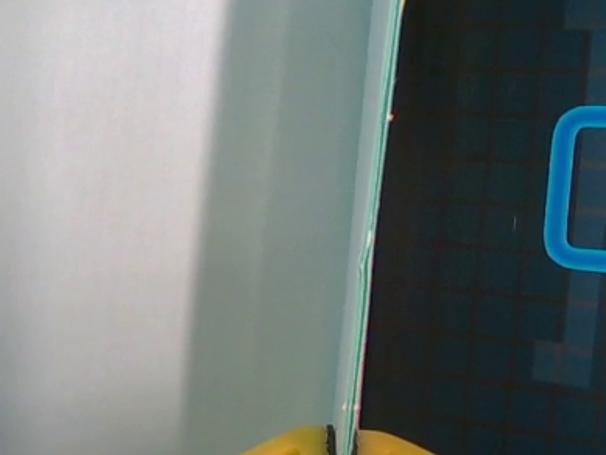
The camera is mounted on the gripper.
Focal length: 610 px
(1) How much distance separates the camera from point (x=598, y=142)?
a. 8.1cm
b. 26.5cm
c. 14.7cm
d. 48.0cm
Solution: d
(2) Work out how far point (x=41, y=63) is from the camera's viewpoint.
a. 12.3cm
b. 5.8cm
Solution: a
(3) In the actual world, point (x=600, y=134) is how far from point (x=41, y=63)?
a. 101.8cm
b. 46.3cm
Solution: b
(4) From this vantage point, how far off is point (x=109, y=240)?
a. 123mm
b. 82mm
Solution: a
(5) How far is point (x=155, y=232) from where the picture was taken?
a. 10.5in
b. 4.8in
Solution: b
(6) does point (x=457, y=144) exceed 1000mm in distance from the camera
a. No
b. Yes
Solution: a
